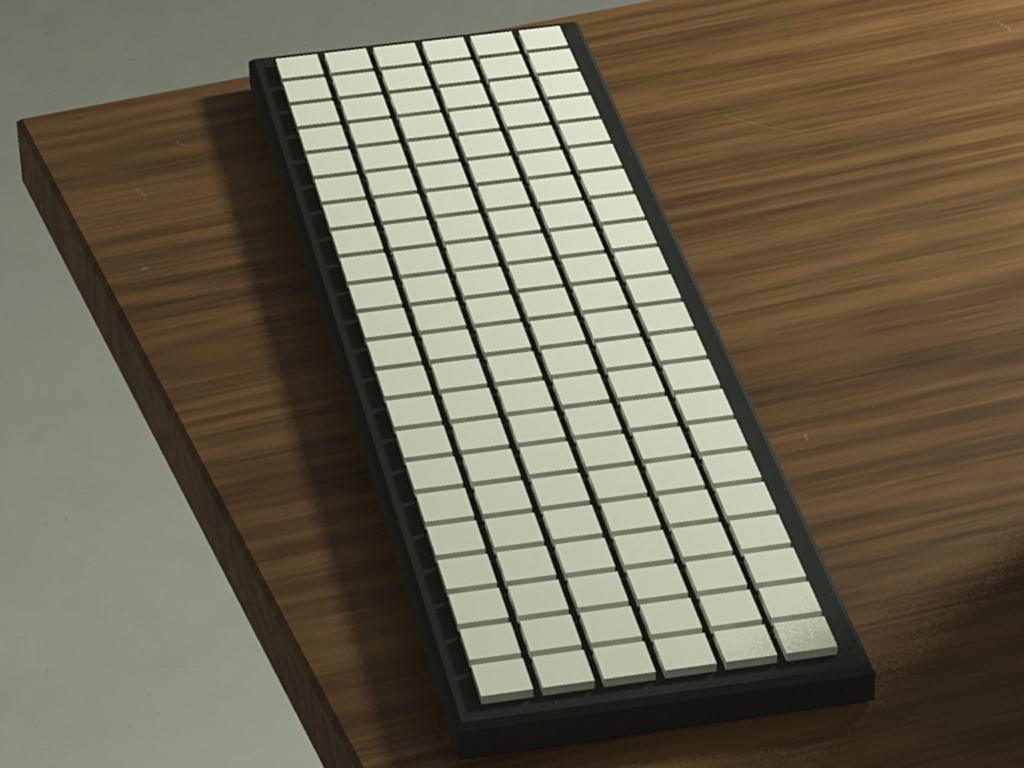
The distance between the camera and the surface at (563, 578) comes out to 1.33 m.
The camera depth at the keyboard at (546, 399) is 1.41 m.
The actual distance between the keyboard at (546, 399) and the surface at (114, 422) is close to 1.47 m.
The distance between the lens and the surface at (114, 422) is 2.86 m.
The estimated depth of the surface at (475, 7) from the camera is 3.35 m.
